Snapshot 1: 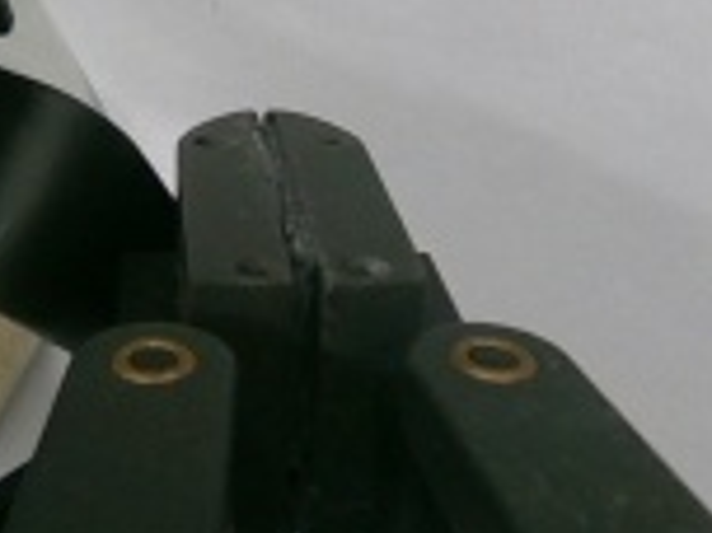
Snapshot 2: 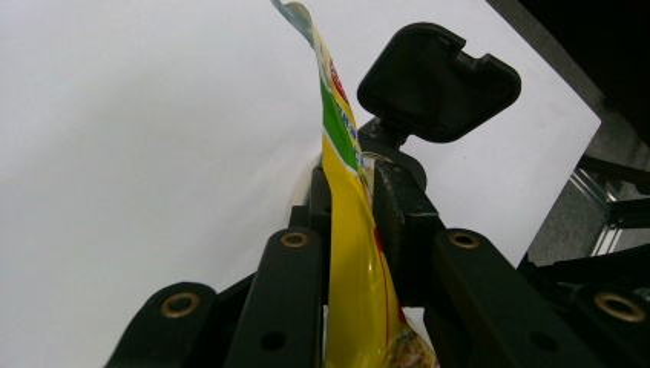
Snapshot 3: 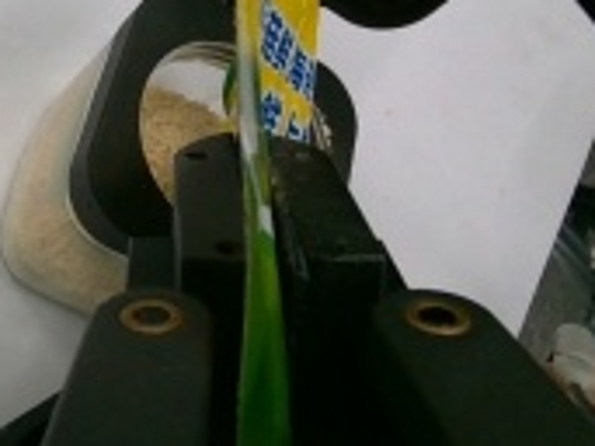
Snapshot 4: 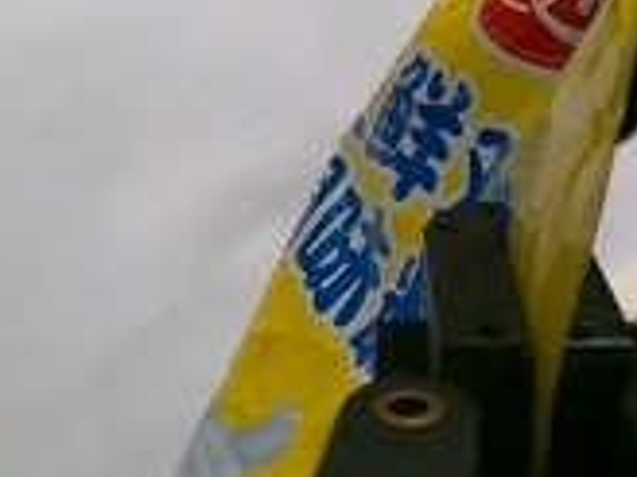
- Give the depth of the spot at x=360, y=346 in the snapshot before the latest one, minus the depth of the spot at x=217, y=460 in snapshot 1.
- 0.9 inches
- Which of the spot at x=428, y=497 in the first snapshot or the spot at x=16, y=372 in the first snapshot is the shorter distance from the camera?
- the spot at x=428, y=497 in the first snapshot
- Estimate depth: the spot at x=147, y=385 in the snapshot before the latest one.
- roughly 2.6 inches
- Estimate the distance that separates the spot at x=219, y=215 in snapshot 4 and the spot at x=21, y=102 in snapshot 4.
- roughly 3.5 inches
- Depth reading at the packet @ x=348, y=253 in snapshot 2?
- roughly 3.3 inches
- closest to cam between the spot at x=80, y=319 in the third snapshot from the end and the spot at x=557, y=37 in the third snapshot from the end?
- the spot at x=80, y=319 in the third snapshot from the end
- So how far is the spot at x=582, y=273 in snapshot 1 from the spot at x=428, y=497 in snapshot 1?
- roughly 3.2 inches
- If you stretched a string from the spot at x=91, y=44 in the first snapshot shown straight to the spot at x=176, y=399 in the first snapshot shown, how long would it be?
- roughly 4.6 inches
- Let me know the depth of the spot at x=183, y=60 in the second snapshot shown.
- roughly 11.0 inches
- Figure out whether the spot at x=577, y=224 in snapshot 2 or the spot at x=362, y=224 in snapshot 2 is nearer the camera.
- the spot at x=362, y=224 in snapshot 2
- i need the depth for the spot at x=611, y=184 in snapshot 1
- roughly 6.1 inches
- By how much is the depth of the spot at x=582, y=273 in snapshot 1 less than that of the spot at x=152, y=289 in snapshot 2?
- 3.7 inches
